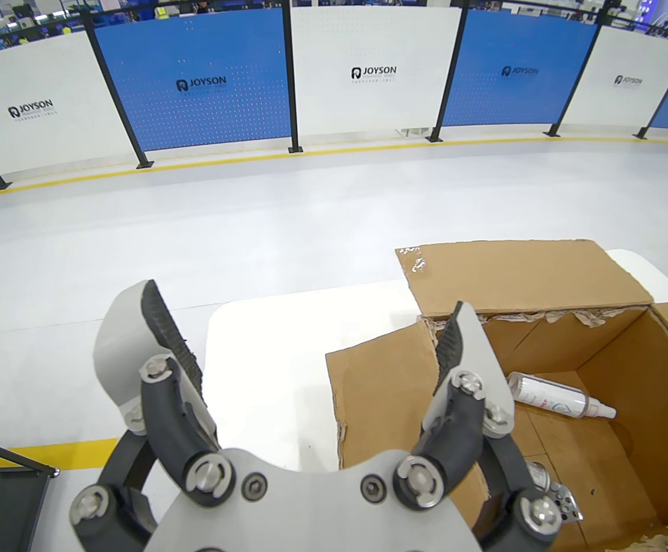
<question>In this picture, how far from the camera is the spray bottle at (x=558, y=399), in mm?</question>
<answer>377 millimetres.</answer>
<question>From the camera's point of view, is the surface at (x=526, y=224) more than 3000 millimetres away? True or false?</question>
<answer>False.</answer>
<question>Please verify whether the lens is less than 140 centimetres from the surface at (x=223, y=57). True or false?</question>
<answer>False.</answer>
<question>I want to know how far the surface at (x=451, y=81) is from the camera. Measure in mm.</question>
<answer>2667 millimetres.</answer>
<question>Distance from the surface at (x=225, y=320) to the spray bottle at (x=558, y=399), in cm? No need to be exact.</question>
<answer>51 centimetres.</answer>
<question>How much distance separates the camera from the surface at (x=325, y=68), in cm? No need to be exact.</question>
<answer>238 centimetres.</answer>
